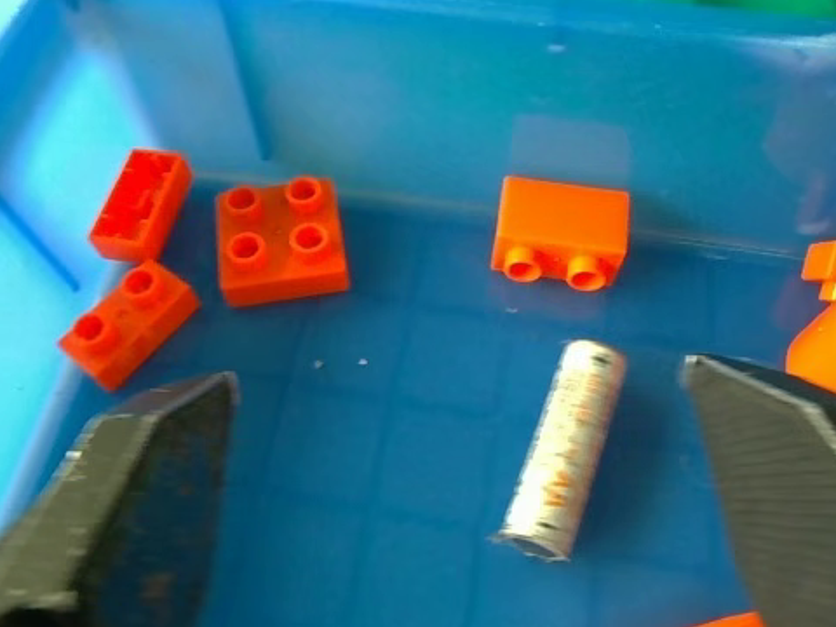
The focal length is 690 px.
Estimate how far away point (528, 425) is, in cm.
16.0
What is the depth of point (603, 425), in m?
0.152
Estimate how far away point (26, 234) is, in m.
0.145
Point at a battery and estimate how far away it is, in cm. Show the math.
Location: (561, 464)
Edge pixels: (529, 554), (604, 348)
Span in the image = sqrt((604 - 529)^2 + (554 - 348)^2) = 219 px
True span ≈ 5.0 cm
Distance = focal length * true span / span in the image = 690 * 5.0 / 219 = 15.8 cm
